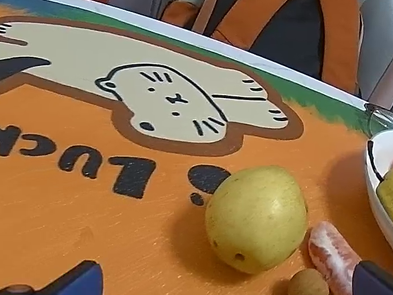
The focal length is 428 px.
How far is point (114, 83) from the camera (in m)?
0.37
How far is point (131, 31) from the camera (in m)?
0.45
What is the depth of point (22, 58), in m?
0.35
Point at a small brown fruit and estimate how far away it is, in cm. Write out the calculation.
Pixel: (306, 287)
Opposite edges: (287, 282), (328, 292)
Size in the image = √((328 - 287)² + (292 - 282)²) = 42 px
True size ≈ 2.6 cm
Depth = focal length × true size / size in the image = 428 × 2.6 / 42 = 26.5 cm
